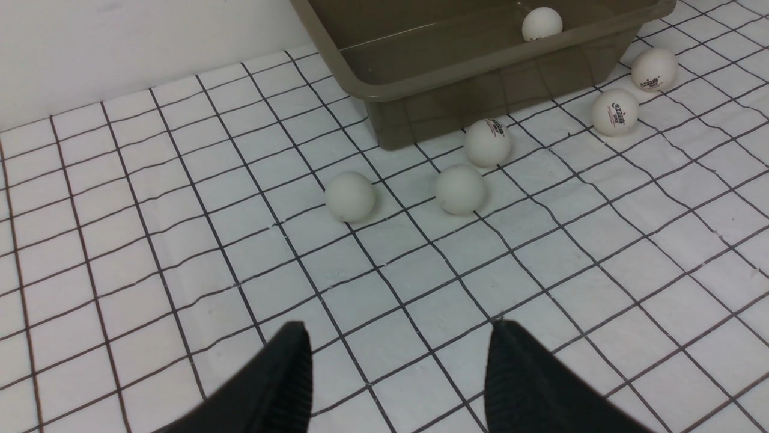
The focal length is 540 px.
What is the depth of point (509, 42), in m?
0.592
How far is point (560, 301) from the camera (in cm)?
38.8
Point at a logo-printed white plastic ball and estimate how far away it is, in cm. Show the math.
Position in the image: (487, 137)
Opposite edges: (464, 148), (511, 137)
Size in the image = sqrt((511 - 464)**2 + (148 - 137)**2) = 48 px
Actual size ~ 3.9 cm
Depth = focal length * actual size / size in the image = 540 * 3.9 / 48 = 43.9 cm
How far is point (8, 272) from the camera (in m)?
0.417
